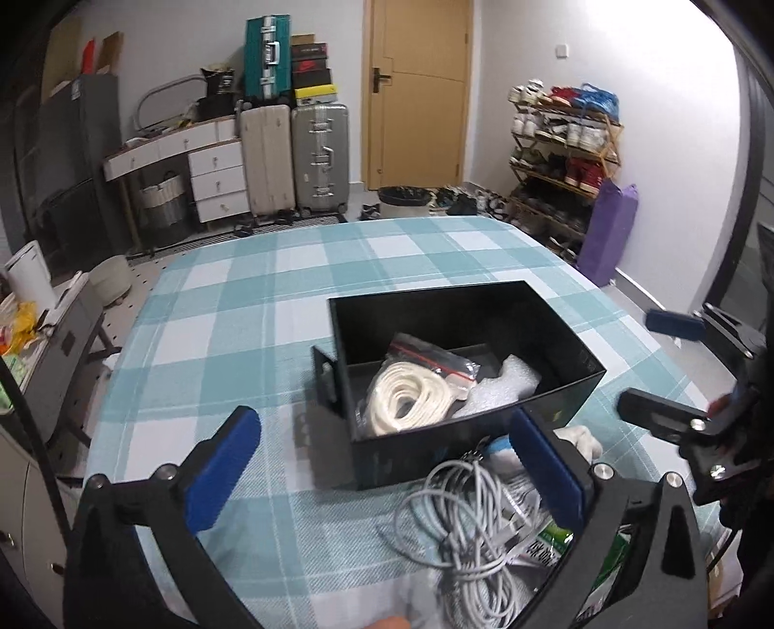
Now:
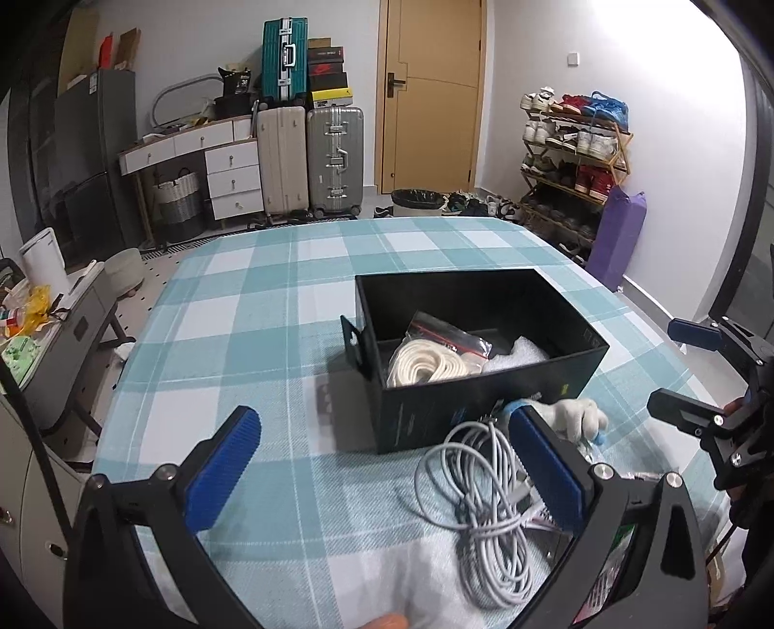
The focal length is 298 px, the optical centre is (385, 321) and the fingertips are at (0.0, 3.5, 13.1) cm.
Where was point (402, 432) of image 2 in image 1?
[381, 472]
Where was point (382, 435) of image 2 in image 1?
[359, 476]
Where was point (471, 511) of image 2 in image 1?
[454, 551]
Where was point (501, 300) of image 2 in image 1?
[489, 315]
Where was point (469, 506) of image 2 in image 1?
[452, 546]
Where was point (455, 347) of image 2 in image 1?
[440, 369]
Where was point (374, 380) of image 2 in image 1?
[348, 419]
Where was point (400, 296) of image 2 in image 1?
[378, 316]
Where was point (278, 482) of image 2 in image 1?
[257, 519]
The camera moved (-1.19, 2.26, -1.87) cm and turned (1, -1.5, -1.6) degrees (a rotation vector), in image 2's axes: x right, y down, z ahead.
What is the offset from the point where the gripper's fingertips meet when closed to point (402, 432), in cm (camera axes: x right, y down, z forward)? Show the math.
Same point in image 1: (381, 472)
Lens distortion: too large to triangulate
Depth ~ 17.7 cm
Right of the camera ~ 1.1 cm
Down from the camera ~ 6.9 cm
Offset = (right, down, depth) - fingertips = (1.1, 6.9, 17.7) - (0.0, 3.5, 13.1) = (1.1, 3.4, 4.6) cm
Would the fingertips close on that exact spot? no
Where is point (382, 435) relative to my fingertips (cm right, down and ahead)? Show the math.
Same point in image 1: (359, 476)
Lens distortion: too large to triangulate
Depth ~ 17.6 cm
Right of the camera ~ -0.2 cm
Down from the camera ~ 7.1 cm
Offset = (right, down, depth) - fingertips = (-0.2, 7.1, 17.6) - (0.0, 3.5, 13.1) = (-0.2, 3.6, 4.5) cm
Would the fingertips close on that exact spot? no
